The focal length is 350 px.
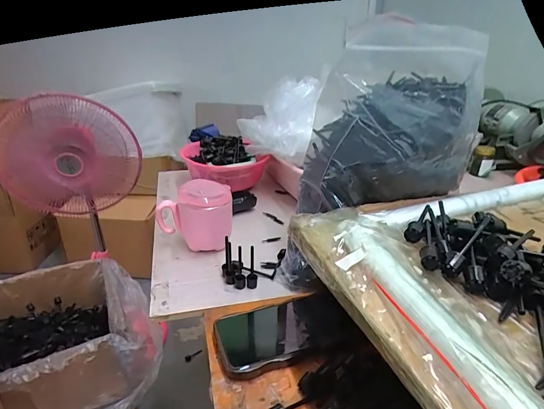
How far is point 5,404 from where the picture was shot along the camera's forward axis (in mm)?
642

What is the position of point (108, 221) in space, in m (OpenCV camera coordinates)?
(-0.671, 0.072, 1.454)

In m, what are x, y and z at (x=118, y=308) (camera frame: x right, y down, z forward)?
(-0.349, 0.237, 0.803)

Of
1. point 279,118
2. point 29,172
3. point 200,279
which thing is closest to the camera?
point 200,279

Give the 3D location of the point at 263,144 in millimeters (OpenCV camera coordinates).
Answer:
(-16, -115, 682)

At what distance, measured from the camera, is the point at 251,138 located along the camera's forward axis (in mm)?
706

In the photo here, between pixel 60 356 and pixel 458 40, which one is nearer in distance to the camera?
pixel 458 40

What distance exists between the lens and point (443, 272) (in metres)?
0.272

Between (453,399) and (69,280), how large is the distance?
100.2 centimetres

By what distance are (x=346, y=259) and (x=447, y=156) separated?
19.5cm

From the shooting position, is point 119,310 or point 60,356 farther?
point 119,310

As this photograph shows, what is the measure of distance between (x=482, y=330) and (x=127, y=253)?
1478mm

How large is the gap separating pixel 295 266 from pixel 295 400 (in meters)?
0.176

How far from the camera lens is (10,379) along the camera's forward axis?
2.087 ft

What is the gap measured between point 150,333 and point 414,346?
2.766ft

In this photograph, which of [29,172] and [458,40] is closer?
[458,40]

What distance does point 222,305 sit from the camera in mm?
446

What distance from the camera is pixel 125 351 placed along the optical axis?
2.440 feet

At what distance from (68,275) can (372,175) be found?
2.886ft

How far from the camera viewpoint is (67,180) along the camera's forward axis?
0.922 m

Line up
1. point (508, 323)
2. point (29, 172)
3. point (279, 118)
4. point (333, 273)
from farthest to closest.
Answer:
point (29, 172) → point (279, 118) → point (333, 273) → point (508, 323)

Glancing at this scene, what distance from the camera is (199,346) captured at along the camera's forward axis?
1.287 m

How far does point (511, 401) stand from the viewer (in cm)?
16.8
